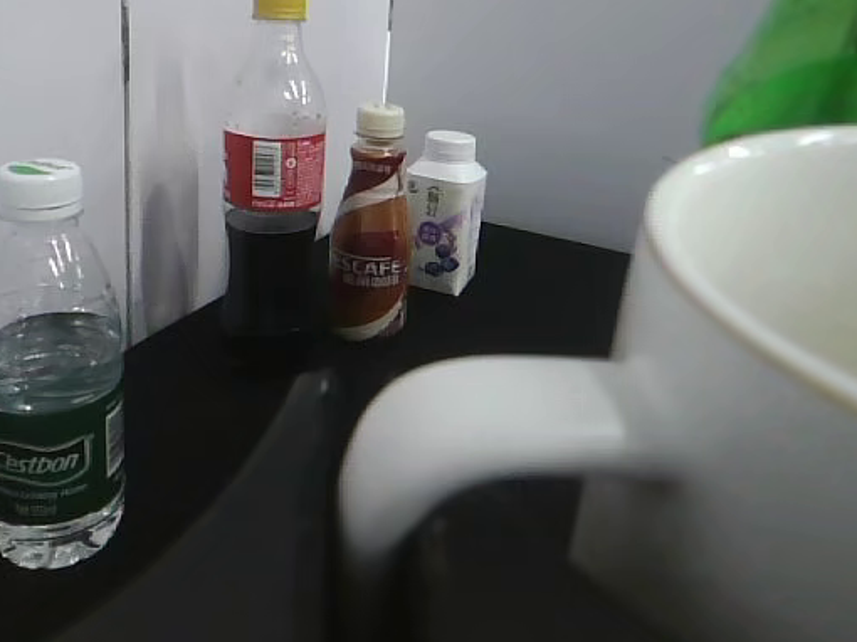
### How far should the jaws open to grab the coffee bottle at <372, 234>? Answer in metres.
About 0.051 metres, judging by the image.

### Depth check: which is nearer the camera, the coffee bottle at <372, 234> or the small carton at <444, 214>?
The coffee bottle sits closer.

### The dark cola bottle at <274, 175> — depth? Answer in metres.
Around 0.486 metres.

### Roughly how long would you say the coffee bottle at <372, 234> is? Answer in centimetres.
About 16.2 centimetres, I think.

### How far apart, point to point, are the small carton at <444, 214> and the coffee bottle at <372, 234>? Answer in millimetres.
Around 117 millimetres, point to point.

